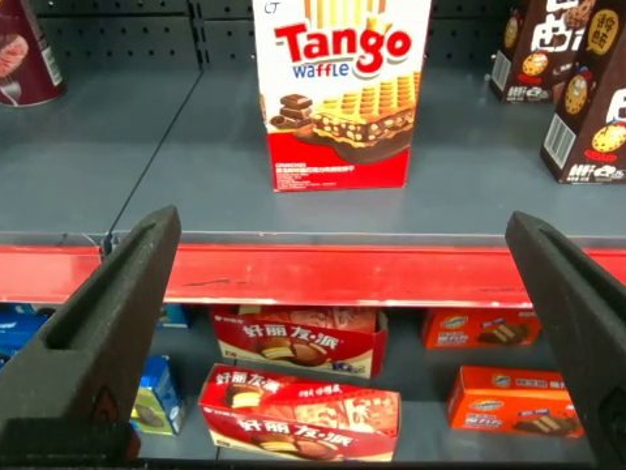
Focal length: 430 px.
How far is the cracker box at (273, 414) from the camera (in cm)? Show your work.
Physical size ≈ 24.4 cm
Endpoints: (199, 402), (398, 434)
Size in pixels = √((398 - 199)² + (434 - 402)²) = 202 px
Distance = focal length × physical size / size in pixels = 430 × 24.4 / 202 = 51.9 cm
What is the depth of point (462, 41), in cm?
50.7
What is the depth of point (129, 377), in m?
0.086
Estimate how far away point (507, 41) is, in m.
0.423
